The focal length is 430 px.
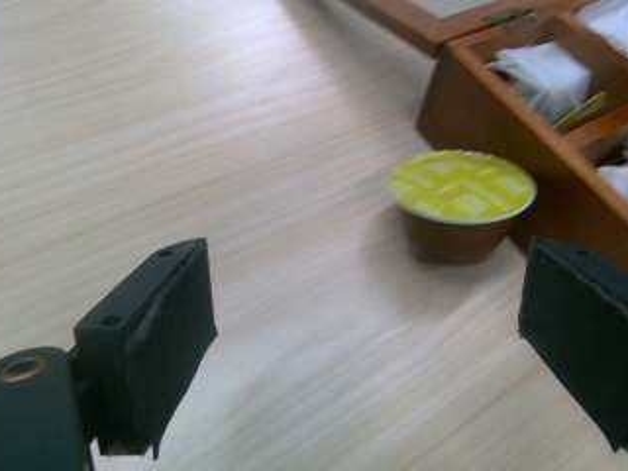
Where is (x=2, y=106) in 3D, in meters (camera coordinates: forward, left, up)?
(0.211, 0.152, 0.063)

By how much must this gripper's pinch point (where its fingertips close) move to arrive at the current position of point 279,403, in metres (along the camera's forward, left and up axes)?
(0.037, 0.025, -0.052)

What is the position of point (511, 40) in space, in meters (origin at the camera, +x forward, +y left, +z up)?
(0.184, -0.087, 0.086)

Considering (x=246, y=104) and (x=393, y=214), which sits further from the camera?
(x=246, y=104)

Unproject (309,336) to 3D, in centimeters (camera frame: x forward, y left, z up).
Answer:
(16.3, 0.2, -3.9)

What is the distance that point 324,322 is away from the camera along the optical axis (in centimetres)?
16.5

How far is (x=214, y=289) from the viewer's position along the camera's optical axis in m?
0.170

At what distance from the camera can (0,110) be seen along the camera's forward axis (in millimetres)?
210

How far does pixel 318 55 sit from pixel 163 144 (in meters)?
0.102

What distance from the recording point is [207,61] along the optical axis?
9.26 inches

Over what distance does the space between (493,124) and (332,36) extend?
128mm

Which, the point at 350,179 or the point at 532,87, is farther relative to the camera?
the point at 350,179

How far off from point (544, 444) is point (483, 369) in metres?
0.031

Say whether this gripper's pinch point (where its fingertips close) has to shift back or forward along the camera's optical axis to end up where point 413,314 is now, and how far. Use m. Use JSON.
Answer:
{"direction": "forward", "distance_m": 0.056}

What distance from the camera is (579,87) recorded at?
7.05 inches

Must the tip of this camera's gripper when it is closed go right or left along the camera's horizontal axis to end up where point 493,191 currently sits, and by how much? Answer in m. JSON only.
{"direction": "right", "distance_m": 0.051}

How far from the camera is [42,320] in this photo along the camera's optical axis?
0.527ft

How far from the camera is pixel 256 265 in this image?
0.176 metres

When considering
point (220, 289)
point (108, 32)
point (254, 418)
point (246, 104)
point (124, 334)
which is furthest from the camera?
point (108, 32)

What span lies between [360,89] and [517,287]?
130 mm

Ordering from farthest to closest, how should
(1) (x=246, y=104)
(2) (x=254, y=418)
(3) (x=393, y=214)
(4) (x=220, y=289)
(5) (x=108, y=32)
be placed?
(5) (x=108, y=32), (1) (x=246, y=104), (3) (x=393, y=214), (4) (x=220, y=289), (2) (x=254, y=418)

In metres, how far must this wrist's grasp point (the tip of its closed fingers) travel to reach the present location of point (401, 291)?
0.066

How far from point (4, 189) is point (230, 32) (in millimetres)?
144

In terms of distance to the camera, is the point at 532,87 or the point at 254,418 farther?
the point at 532,87

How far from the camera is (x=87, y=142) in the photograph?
20.3 cm

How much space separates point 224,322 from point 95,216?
0.075m

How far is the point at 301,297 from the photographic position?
0.170 m
